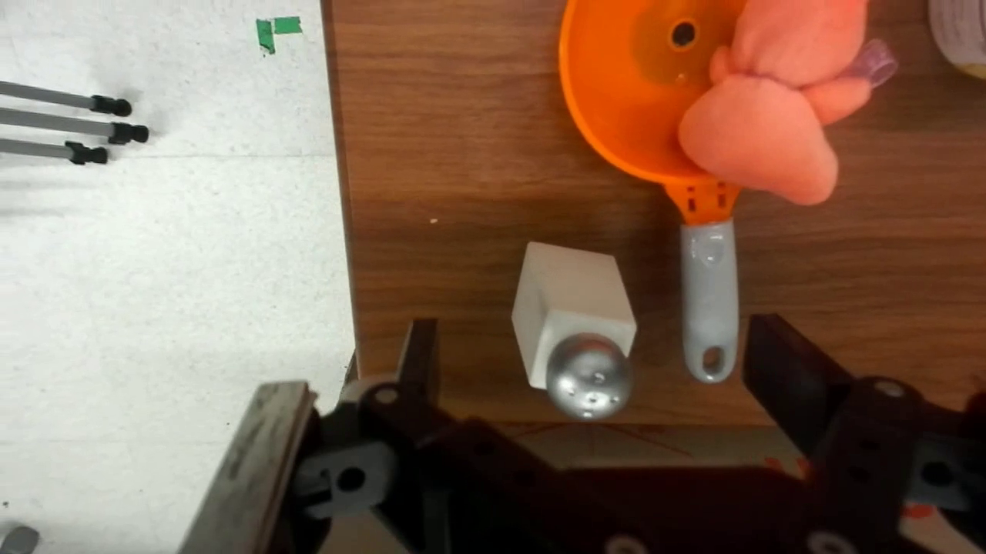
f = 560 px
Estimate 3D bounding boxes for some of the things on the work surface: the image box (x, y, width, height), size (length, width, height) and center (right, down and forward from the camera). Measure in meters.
- white salt shaker: [512, 242, 124, 178]; [0.035, 0.032, 0.081]; [0.026, 0.014, 0.197] m

